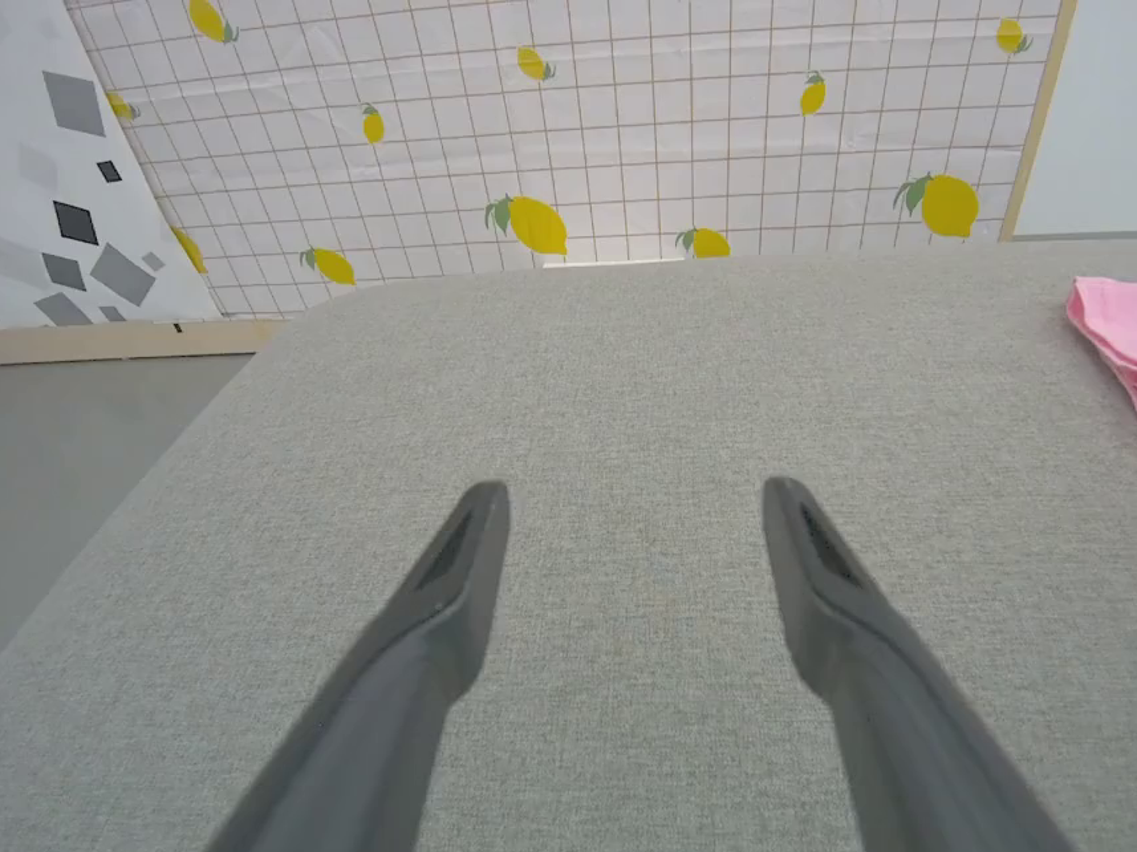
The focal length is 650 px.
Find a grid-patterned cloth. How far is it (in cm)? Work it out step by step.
Position in the image: (661, 141)
Endpoints: (139, 157), (1019, 157)
Span in the image = 1019 - 139 = 880 px
Real span ~ 124.0 cm
Depth = focal length * real span / span in the image = 650 * 124.0 / 880 = 91.6 cm
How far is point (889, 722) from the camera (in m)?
0.07
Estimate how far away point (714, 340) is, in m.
0.36
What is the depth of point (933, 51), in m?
0.78
